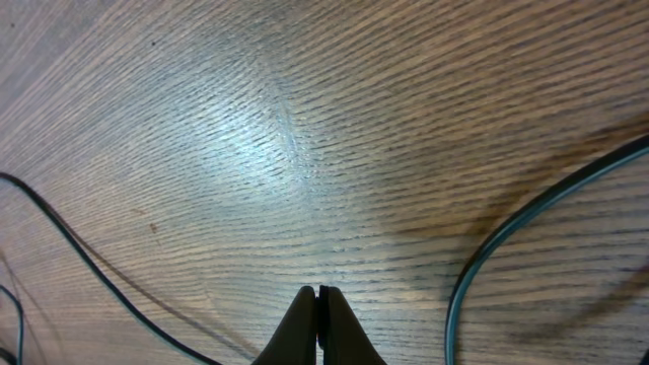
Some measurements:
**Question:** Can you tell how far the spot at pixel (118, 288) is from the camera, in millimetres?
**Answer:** 202 millimetres.

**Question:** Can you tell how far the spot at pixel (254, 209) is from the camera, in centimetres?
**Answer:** 13.3 centimetres.

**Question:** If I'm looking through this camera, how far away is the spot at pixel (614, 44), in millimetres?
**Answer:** 71 millimetres.

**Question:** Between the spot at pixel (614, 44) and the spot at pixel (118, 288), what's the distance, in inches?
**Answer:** 9.8 inches.

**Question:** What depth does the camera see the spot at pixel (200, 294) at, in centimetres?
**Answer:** 16.5 centimetres.

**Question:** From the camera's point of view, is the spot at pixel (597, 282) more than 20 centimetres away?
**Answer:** No.

